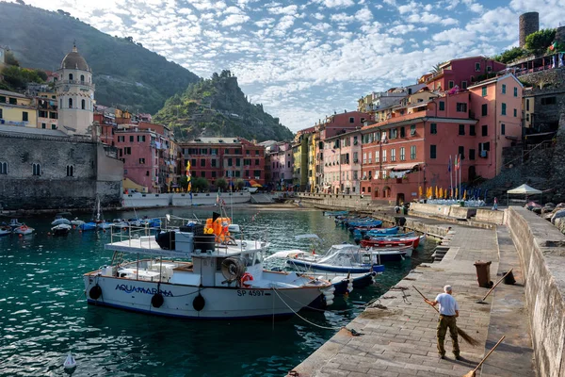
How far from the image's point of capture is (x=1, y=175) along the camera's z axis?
224ft

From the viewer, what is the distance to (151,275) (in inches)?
764

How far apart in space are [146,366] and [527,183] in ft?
175

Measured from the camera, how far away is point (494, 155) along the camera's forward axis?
57.4 m

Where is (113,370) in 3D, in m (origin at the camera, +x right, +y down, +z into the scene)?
(-5.47, 5.89, 13.56)

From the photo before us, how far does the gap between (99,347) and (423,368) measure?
1185 cm

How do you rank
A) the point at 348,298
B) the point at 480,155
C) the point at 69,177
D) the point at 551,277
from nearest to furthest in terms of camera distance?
the point at 551,277 → the point at 348,298 → the point at 480,155 → the point at 69,177

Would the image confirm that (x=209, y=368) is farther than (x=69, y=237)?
No

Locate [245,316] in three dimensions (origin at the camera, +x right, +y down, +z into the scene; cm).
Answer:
(-155, 530, 1742)

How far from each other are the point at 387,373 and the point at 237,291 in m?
9.22

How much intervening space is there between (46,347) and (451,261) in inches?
732

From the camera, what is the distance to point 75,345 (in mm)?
15641

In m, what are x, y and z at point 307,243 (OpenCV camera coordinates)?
(2.36, 5.20, 39.59)

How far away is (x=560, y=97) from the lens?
66.4m

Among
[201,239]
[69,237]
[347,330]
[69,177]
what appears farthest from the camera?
[69,177]

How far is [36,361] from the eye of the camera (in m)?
14.1

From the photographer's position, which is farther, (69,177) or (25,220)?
(69,177)

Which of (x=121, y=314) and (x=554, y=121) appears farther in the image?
(x=554, y=121)

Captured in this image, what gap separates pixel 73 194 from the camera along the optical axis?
75062mm

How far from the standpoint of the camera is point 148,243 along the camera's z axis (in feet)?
65.2

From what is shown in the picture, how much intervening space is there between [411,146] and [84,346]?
176 ft

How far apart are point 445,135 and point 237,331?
2000 inches

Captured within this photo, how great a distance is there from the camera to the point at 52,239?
42812 millimetres
